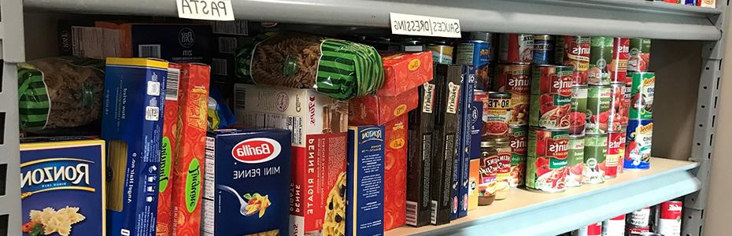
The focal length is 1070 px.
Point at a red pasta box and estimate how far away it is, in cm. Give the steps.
Location: (395, 173)
Opposite edges: (392, 228), (415, 90)
Size in the image = √((415 − 392)² + (228 − 90)²) = 140 px
True size ≈ 23.7 cm
Depth = focal length × true size ÷ size in the image = 1070 × 23.7 ÷ 140 = 181.1 cm
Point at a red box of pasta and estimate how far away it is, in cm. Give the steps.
Location: (381, 108)
Opposite edges: (348, 116), (418, 98)
Size in the image = √((418 − 348)² + (116 − 98)²) = 72 px
True size ≈ 11.5 cm
Depth = focal length × true size ÷ size in the image = 1070 × 11.5 ÷ 72 = 170.9 cm
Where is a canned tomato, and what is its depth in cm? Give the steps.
Location: (546, 160)
Opposite edges: (545, 191), (548, 129)
Size in the image = √((548 − 545)² + (191 − 129)²) = 62 px
True size ≈ 12.8 cm
Depth = focal length × true size ÷ size in the image = 1070 × 12.8 ÷ 62 = 220.9 cm
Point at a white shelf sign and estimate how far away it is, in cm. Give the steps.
Location: (424, 26)
Opposite edges: (390, 22), (460, 29)
Size in the image = √((460 − 390)² + (29 − 22)²) = 70 px
True size ≈ 11.1 cm
Depth = focal length × true size ÷ size in the image = 1070 × 11.1 ÷ 70 = 169.7 cm
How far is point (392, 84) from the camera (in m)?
1.661
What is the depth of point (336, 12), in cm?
160.5
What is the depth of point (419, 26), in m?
1.708
